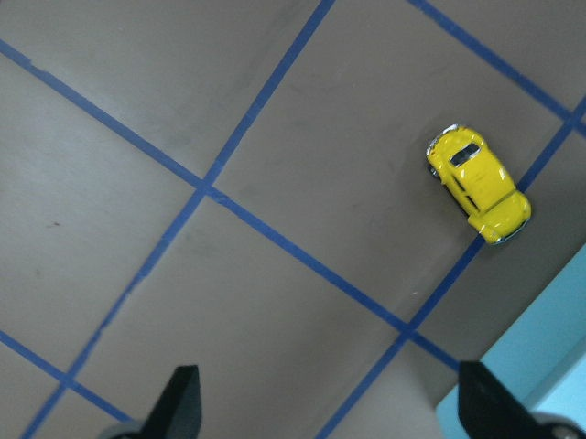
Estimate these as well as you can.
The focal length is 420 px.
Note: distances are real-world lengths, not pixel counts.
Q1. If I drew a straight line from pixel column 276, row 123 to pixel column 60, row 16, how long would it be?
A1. 0.215 meters

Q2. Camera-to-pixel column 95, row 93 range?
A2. 0.385 meters

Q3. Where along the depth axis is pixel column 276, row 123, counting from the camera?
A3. 0.385 meters

